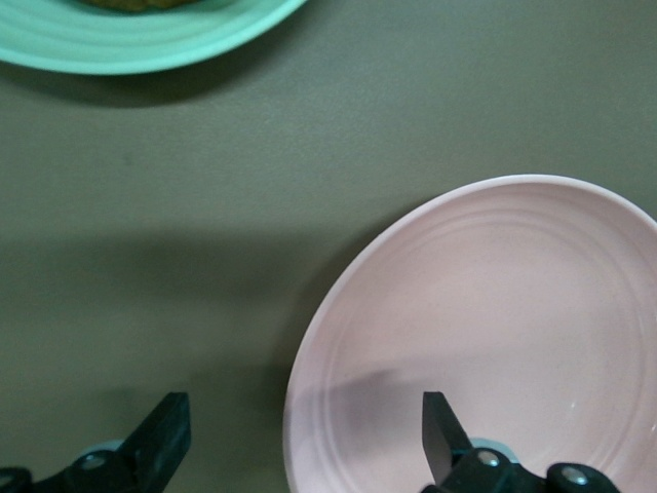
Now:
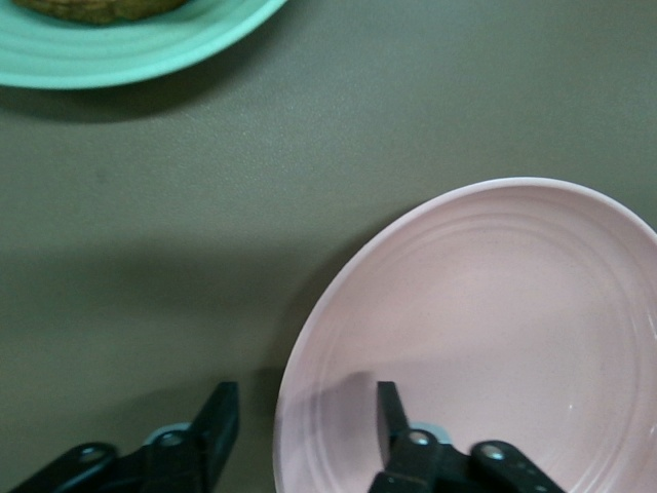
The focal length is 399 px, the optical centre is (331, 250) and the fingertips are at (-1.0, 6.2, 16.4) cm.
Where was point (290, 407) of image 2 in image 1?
[299, 399]
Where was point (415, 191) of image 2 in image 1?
[430, 184]
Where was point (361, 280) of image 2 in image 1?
[374, 270]
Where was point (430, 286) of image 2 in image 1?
[440, 278]
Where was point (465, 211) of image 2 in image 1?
[478, 205]
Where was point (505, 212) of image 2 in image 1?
[518, 208]
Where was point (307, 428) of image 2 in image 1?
[316, 420]
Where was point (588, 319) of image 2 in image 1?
[595, 317]
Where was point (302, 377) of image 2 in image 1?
[311, 367]
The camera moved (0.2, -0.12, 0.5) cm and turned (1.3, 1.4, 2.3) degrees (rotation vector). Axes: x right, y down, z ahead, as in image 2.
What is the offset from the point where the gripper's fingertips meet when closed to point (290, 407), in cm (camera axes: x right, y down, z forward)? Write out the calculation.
In image 1: (299, 399)
Lens distortion: small
With the camera's turn undone = (299, 399) rotated by (-1.3, -1.4, -2.3) degrees = (295, 411)
Parallax in x = 295 - 290 = 5 px, too small to triangulate
Depth by eye ≈ 14.6 cm
Right of the camera = (x - centre x) · depth / focal length = (290 - 331) · 14.6 / 399 = -1.5 cm
Down from the camera = (y - centre y) · depth / focal length = (407 - 250) · 14.6 / 399 = 5.7 cm
Offset = (right, down, depth) - fingertips = (-1.5, 5.7, 14.6) - (-1.0, 6.2, 16.4) = (-0.5, -0.5, -1.8) cm
Between the fingers? yes
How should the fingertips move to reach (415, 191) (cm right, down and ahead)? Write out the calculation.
In image 1: (430, 184)
Lens distortion: small
With the camera's turn undone = (430, 184) rotated by (-1.3, -1.4, -2.3) degrees = (417, 190)
Parallax in x = 417 - 415 = 2 px, too small to triangulate
Depth by eye ≈ 16.9 cm
Right of the camera = (x - centre x) · depth / focal length = (415 - 331) · 16.9 / 399 = 3.6 cm
Down from the camera = (y - centre y) · depth / focal length = (191 - 250) · 16.9 / 399 = -2.5 cm
Offset = (right, down, depth) - fingertips = (3.6, -2.5, 16.9) - (-1.0, 6.2, 16.4) = (4.6, -8.7, 0.5) cm
Between the fingers? no
